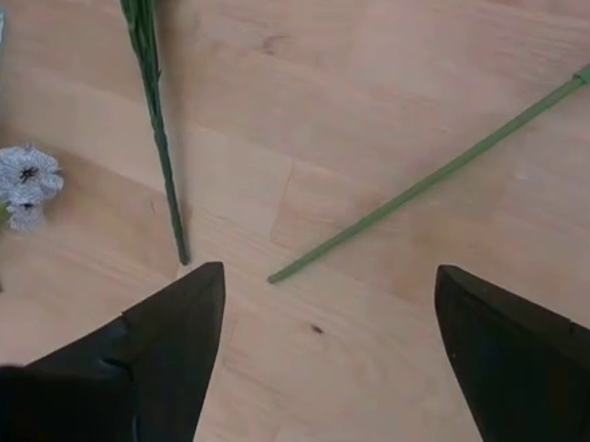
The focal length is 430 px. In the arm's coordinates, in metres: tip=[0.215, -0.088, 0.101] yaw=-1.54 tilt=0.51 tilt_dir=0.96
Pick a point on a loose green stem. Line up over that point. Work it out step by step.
Loose green stem: at (423, 186)
Where the gripper would land: (409, 230)
Offset right in the image ≈ 0.007 m
Offset up in the image ≈ 0.021 m
Image right, in the arm's axes = (cos(yaw), sin(yaw)) = (cos(-1.54), sin(-1.54)) = (0.031, -1.000)
Image up, in the arm's axes = (-sin(yaw), cos(yaw)) = (1.000, 0.031)
Move = offset right · image right + offset up · image up = 0.007 · (0.031, -1.000) + 0.021 · (1.000, 0.031) = (0.021, -0.006) m
Goal = tip + move = (0.215, -0.088) + (0.021, -0.006) = (0.236, -0.094) m
Distance to move = √(0.021² + (-0.006)²) = 0.022 m
Lined up before moving (within 0.02 m)? 0.022 ≥ 0.02, so no
